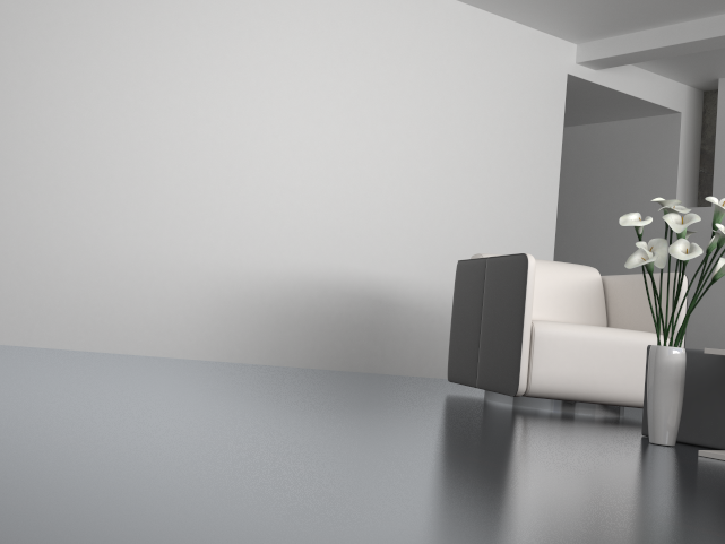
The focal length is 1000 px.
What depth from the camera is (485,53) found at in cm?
680

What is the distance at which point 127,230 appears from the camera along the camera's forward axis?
16.9 ft

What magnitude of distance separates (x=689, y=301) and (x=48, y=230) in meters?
5.17

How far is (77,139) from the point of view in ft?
16.2

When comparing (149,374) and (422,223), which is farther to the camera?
(422,223)

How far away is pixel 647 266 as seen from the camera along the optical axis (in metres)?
3.17

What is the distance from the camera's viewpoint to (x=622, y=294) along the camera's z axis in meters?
4.93

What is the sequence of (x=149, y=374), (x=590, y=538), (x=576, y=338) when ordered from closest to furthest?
(x=590, y=538) < (x=149, y=374) < (x=576, y=338)

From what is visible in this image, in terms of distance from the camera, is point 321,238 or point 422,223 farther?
point 422,223

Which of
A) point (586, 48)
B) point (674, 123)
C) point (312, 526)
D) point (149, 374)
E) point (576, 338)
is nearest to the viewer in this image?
point (312, 526)

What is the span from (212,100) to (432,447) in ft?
11.3

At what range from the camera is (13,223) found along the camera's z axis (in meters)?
4.75

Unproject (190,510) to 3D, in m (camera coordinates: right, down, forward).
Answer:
(-0.23, 0.32, 1.33)

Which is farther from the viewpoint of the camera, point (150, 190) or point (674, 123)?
point (674, 123)

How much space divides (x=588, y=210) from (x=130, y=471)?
25.1 feet

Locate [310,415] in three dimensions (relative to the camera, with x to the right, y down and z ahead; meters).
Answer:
(-0.15, 0.41, 2.91)

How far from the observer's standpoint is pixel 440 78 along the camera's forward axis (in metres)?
6.54

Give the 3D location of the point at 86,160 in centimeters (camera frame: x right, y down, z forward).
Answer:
(-141, -57, 499)

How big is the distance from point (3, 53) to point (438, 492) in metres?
3.78

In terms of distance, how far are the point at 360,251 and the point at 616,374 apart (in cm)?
213

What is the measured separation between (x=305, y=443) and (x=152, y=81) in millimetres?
3447

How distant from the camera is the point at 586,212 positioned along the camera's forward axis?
8.84 meters

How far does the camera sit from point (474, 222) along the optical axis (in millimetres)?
6752
